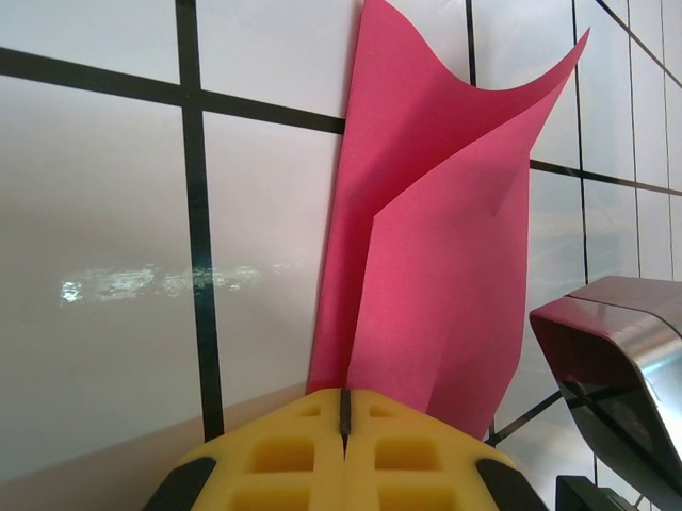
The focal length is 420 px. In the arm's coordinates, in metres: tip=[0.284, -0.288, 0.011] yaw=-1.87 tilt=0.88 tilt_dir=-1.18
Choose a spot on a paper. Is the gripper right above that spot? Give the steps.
Paper: at (422, 308)
Going straight down, the gripper lands at: (329, 406)
Gap right in the image ≈ 0.026 m
Gap up in the image ≈ 0.022 m
Image right, in the arm's axes = (cos(yaw), sin(yaw)) = (cos(-1.87), sin(-1.87)) = (-0.295, -0.956)
Image up, in the arm's axes = (-sin(yaw), cos(yaw)) = (0.956, -0.295)
Move = gap right × image right + gap up × image up = 0.026 × (-0.295, -0.956) + 0.022 × (0.956, -0.295) = (0.013, -0.031) m
New position = tip + move = (0.284, -0.288) + (0.013, -0.031) = (0.297, -0.319) m
Length of the move = √(0.013² + (-0.031)²) = 0.034 m
Lined up (within 0.02 m)? 0.034 ≥ 0.02, so no
